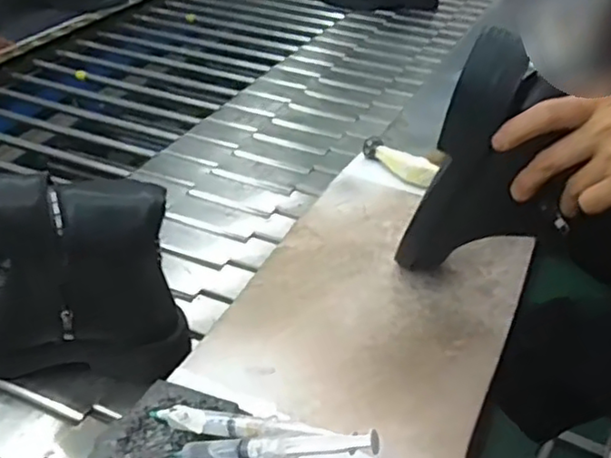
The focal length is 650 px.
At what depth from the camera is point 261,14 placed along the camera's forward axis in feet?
5.186

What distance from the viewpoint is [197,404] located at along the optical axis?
1.595 ft

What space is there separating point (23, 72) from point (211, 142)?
45.6 cm

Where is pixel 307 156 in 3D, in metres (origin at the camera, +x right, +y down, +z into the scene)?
(0.003, -0.106, 1.018)

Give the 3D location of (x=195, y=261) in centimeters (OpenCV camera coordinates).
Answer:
(-13.0, 4.1, 77.4)

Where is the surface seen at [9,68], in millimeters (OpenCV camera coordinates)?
(-542, -288, 1236)

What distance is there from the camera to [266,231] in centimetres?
83.3

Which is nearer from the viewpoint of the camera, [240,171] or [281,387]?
[281,387]

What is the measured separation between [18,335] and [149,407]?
189mm

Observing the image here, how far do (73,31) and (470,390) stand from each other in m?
1.179

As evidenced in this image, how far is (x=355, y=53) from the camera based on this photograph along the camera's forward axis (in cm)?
141.3

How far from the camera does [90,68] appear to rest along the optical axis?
130.3cm

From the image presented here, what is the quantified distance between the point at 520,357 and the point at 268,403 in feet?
1.866

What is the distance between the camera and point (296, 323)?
0.611m

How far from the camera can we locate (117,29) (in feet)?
4.804

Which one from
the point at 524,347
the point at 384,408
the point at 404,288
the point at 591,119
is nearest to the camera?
the point at 591,119

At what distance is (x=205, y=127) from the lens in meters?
1.070

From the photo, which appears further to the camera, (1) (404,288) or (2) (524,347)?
(2) (524,347)

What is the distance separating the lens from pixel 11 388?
0.601m

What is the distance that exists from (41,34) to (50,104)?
259mm

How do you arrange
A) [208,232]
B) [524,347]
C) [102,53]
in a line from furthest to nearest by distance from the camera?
[102,53] > [524,347] > [208,232]

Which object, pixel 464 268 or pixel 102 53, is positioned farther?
pixel 102 53

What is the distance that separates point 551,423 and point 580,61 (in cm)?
87.5
